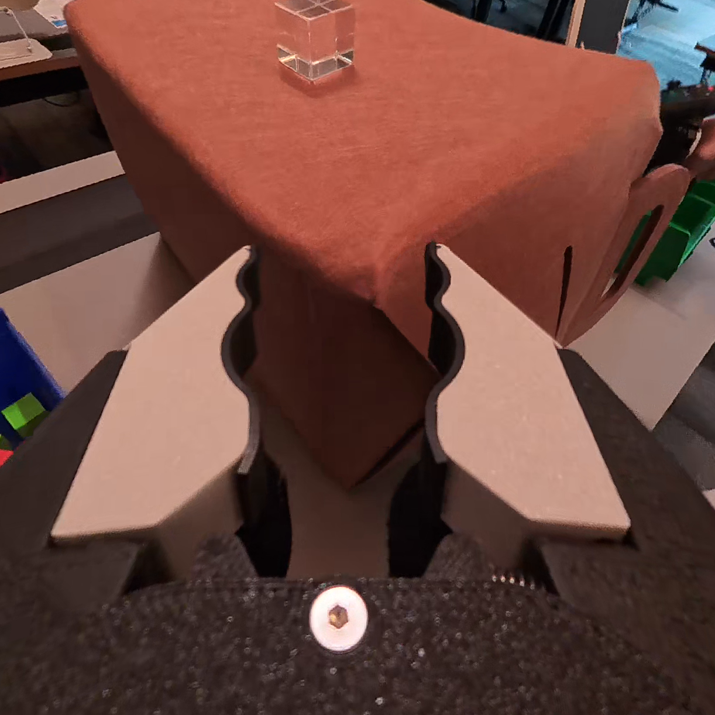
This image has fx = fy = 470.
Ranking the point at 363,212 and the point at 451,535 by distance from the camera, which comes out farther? point at 363,212
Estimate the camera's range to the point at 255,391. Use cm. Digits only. 47.4
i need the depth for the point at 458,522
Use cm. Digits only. 7.7
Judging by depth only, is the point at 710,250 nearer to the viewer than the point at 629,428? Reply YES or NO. NO
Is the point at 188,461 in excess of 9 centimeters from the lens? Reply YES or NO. NO
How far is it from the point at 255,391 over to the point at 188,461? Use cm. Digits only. 40.9
